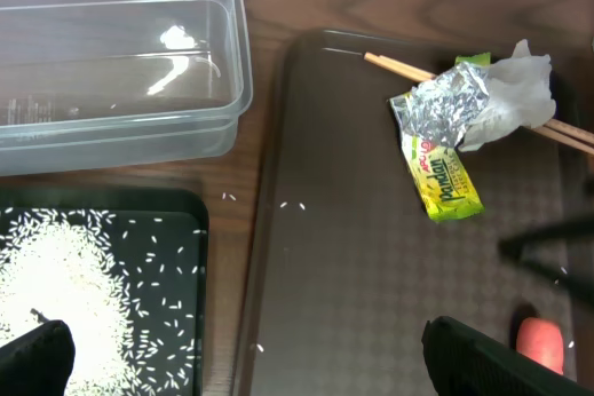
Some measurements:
the foil wrapper at (436, 109) depth estimate:
33.1 cm
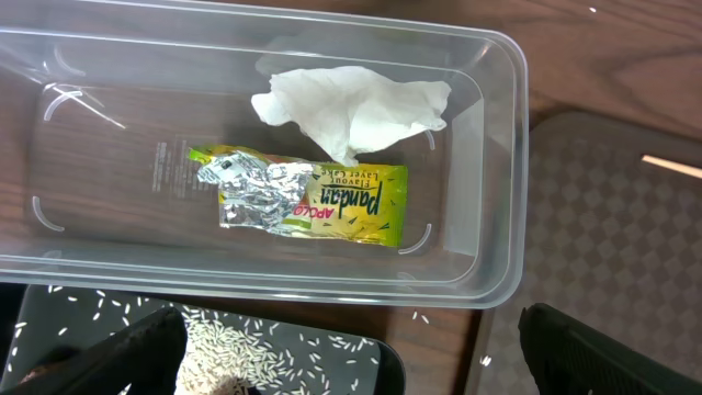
the white tissue at (357, 110) depth estimate:
20.6 cm
